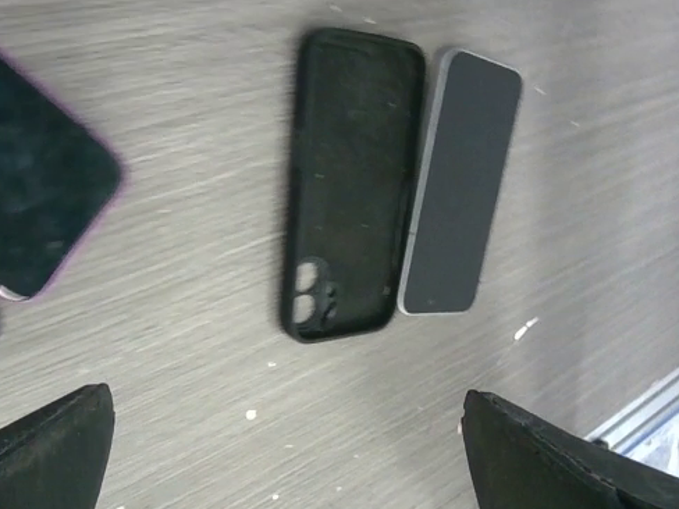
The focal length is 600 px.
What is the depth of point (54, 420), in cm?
11.6
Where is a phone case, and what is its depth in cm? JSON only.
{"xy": [359, 70], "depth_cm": 28.8}
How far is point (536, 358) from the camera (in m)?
0.47
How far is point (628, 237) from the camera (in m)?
0.49
